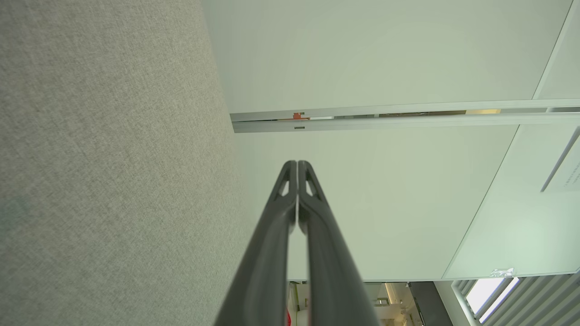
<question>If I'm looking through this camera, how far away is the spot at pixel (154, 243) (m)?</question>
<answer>0.199 metres</answer>
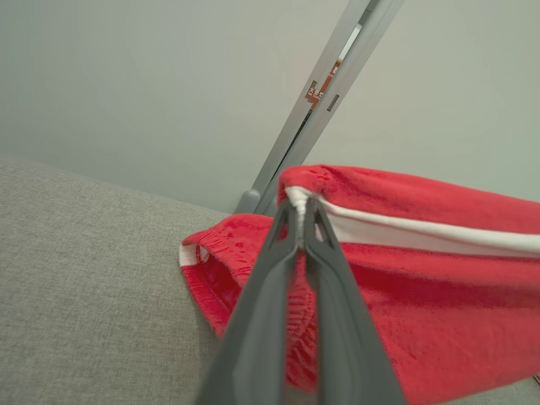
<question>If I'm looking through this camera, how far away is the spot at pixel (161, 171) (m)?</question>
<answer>0.559 metres</answer>
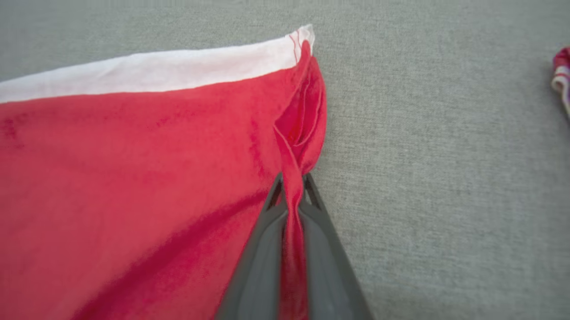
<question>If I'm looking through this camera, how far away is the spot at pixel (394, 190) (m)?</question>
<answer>0.108 metres</answer>
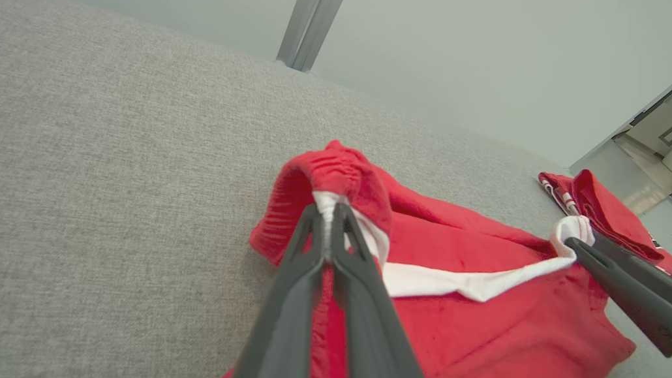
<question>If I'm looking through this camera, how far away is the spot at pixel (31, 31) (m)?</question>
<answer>0.197 metres</answer>
